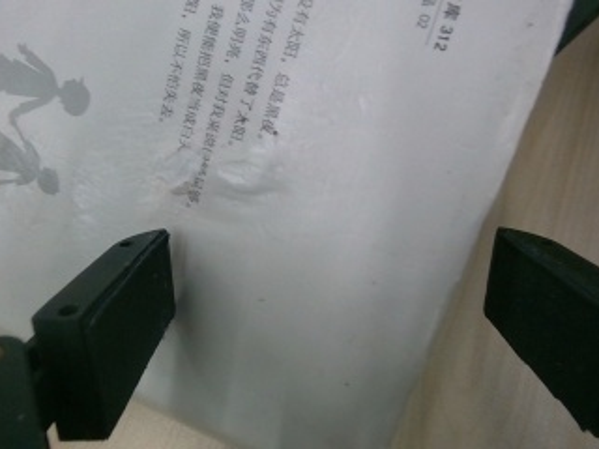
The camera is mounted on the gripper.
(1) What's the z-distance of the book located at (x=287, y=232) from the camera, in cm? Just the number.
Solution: 9.2
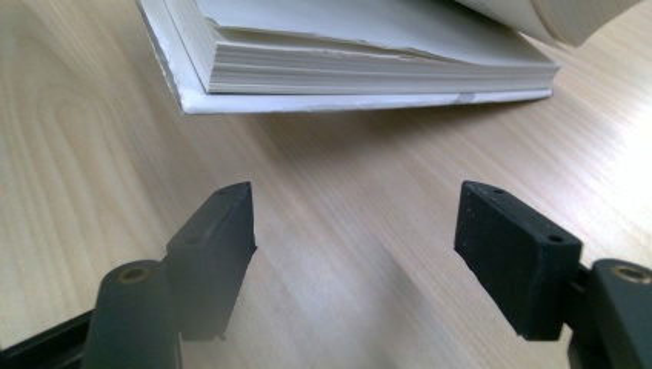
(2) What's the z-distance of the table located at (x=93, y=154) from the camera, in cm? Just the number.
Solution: 13.4
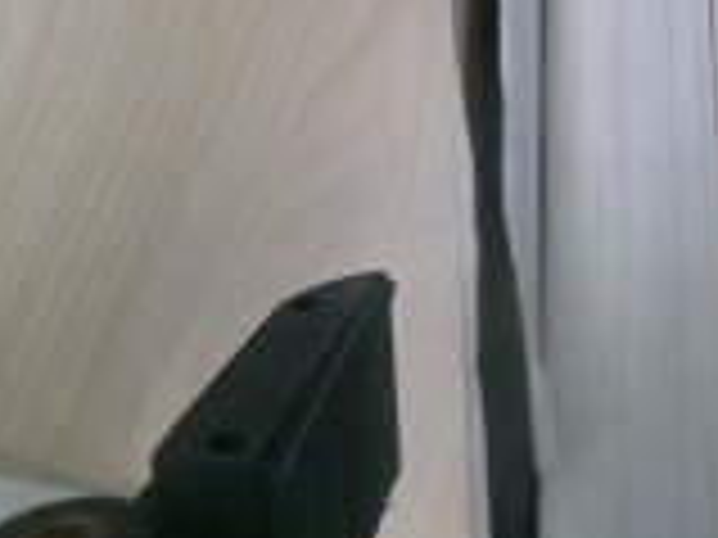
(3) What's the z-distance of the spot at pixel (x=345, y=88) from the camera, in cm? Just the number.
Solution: 30.2
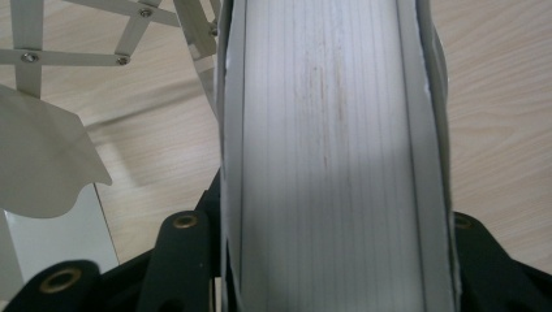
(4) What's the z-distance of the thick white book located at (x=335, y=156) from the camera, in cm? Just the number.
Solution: 6.5
